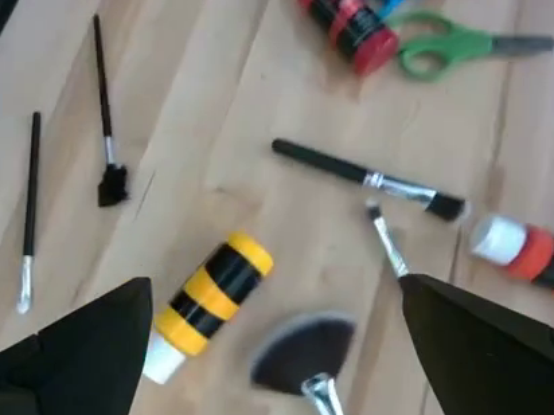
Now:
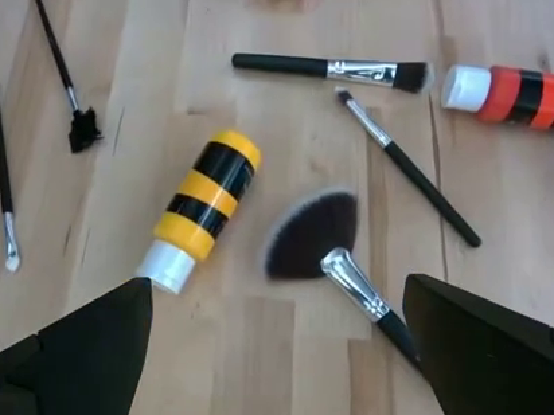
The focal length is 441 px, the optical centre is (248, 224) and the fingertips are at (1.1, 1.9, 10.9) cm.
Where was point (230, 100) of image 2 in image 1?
[261, 186]
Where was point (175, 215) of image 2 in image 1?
[176, 314]
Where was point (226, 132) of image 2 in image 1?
[242, 236]
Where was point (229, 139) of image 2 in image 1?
[243, 246]
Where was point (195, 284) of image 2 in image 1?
[183, 373]
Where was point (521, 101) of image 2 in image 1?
[548, 271]
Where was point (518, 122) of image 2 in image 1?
[541, 287]
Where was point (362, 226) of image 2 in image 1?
[353, 353]
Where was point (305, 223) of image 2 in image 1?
[298, 344]
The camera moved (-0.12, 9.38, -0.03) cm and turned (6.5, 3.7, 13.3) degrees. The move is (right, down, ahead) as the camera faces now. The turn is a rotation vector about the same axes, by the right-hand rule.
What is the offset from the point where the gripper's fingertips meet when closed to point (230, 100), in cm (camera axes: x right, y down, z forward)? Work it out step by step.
In image 1: (261, 186)
Lens distortion: small
Without the rotation = (261, 186) rotated by (-6.5, -3.7, -13.3) degrees = (229, 237)
Disparity in y = 237 - 100 = 137 px
Pixels from centre = 237 - 224 = 13 px
Depth = (focal length · move down - pixels from centre · move ahead) / disparity = (441 · 9.38 - 13 · (-0.03)) / 137 = (4136.58 - (-0.39)) / 137 = 4136.97 / 137 = 30.2 cm
Right of the camera = (x - centre x) · depth / focal length = (230 - 248) · 30.2 / 441 = -1.2 cm
Down from the camera = (y - centre y) · depth / focal length = (100 - 224) · 30.2 / 441 = -8.5 cm
Offset = (right, down, depth) - fingertips = (-1.2, -8.5, 30.2) - (1.1, 1.9, 10.9) = (-2.3, -10.4, 19.3) cm
Between the fingers? no
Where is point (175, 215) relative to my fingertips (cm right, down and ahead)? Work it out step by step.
In image 1: (176, 314)
Lens distortion: small
Without the rotation = (176, 314) rotated by (-6.5, -3.7, -13.3) degrees = (174, 387)
Disparity in y = 387 - 215 = 172 px
Pixels from centre = 387 - 224 = 163 px
Depth = (focal length · move down - pixels from centre · move ahead) / disparity = (441 · 9.38 - 163 · (-0.03)) / 172 = (4136.58 - (-4.89)) / 172 = 4141.47 / 172 = 24.1 cm
Right of the camera = (x - centre x) · depth / focal length = (175 - 248) · 24.1 / 441 = -4.0 cm
Down from the camera = (y - centre y) · depth / focal length = (215 - 224) · 24.1 / 441 = -0.5 cm
Offset = (right, down, depth) - fingertips = (-4.0, -0.5, 24.1) - (1.1, 1.9, 10.9) = (-5.1, -2.4, 13.2) cm
Between the fingers? no
